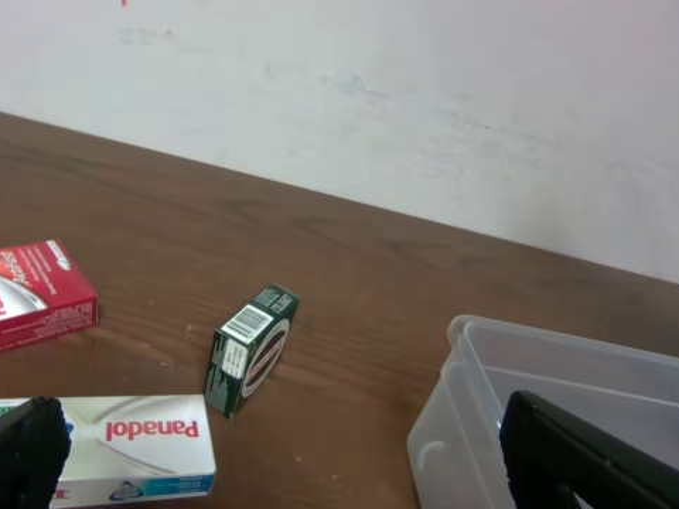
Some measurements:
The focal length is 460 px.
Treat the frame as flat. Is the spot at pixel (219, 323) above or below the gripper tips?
The spot at pixel (219, 323) appears above the gripper tips in the frame.

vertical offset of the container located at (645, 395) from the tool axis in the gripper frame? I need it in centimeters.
The up/down offset of the container located at (645, 395) from the tool axis, in the gripper's own frame, is 13.0 cm down.

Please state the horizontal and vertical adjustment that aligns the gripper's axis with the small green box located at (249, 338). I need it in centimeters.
Move the gripper 1.3 cm to the left and 8.5 cm down.

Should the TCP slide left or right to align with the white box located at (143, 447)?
Easy: left.

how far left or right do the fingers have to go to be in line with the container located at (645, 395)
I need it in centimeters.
Around 23.2 cm to the right.

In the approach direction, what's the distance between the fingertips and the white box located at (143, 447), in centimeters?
9.3 cm from the fingertips.

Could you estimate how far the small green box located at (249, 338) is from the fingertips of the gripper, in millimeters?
166 mm.

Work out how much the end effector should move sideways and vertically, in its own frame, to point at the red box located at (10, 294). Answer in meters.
To center the red box located at (10, 294) on the tool axis, the gripper moves 0.166 m to the left and 0.077 m down.

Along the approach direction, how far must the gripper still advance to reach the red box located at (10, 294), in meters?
Estimated 0.177 m.

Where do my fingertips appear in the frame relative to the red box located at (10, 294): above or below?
In the frame, the fingertips are below the red box located at (10, 294).

